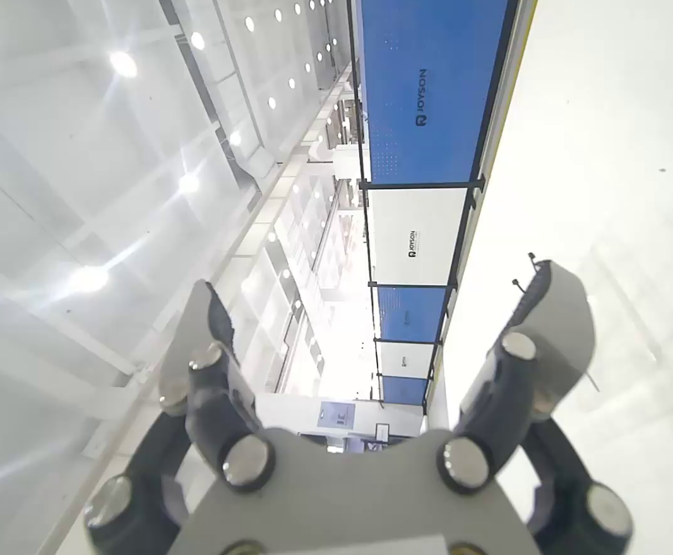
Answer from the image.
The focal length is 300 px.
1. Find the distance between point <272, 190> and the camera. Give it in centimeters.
530.0cm.
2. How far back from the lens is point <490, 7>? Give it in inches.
59.6in.
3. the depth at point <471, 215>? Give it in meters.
2.482m.
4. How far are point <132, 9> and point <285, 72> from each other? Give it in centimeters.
261.0cm.
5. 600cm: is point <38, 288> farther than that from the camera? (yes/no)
No.
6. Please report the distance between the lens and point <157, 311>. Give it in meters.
3.947m.
